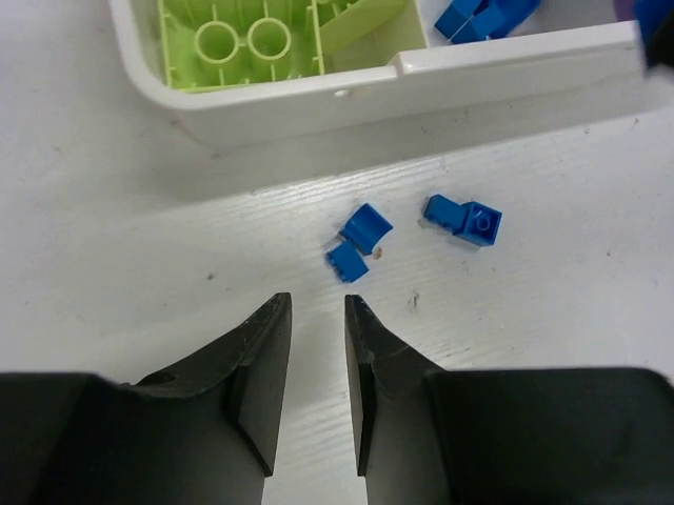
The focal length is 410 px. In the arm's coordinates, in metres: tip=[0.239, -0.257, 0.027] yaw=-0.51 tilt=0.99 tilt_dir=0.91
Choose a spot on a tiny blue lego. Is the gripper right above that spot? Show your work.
Tiny blue lego: pixel (350, 267)
Going straight down, the gripper lands at: (313, 301)
Error right in the image: about 0.014 m
Error up in the image: about 0.014 m
Image right, in the arm's axes = (cos(yaw), sin(yaw)) = (cos(-0.51), sin(-0.51)) = (0.873, -0.488)
Image up, in the arm's axes = (-sin(yaw), cos(yaw)) = (0.488, 0.873)
Move = error right * image right + error up * image up = 0.014 * (0.873, -0.488) + 0.014 * (0.488, 0.873) = (0.019, 0.005) m
Goal = tip + move = (0.239, -0.257) + (0.019, 0.005) = (0.258, -0.252) m
Distance to move = sqrt(0.019^2 + 0.005^2) = 0.01965 m
Lined up (within 0.02 m)? 0.01965 < 0.02, so yes
